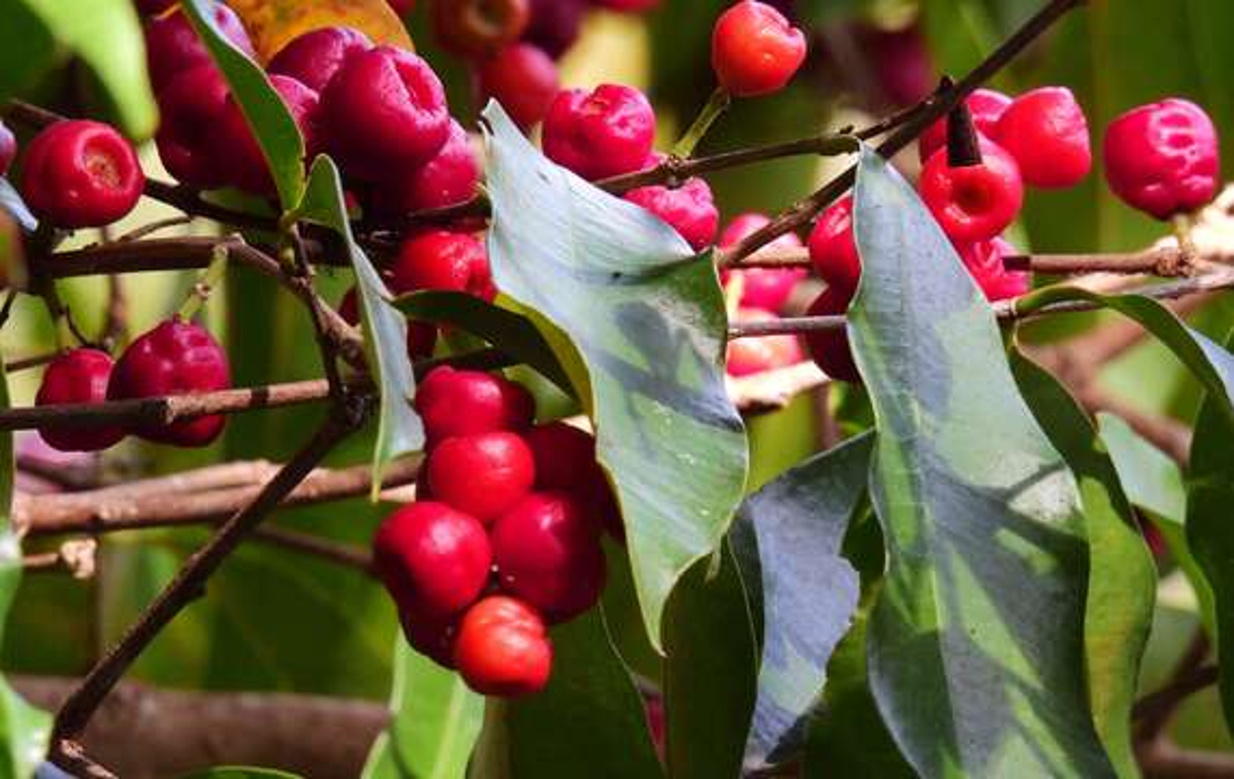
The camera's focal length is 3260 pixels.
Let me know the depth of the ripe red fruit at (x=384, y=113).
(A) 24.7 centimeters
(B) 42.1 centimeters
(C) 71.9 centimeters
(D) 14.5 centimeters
B
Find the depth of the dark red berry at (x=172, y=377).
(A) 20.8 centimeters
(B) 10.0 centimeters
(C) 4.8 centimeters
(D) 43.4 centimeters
D
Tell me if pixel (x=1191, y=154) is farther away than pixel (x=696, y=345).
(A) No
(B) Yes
B
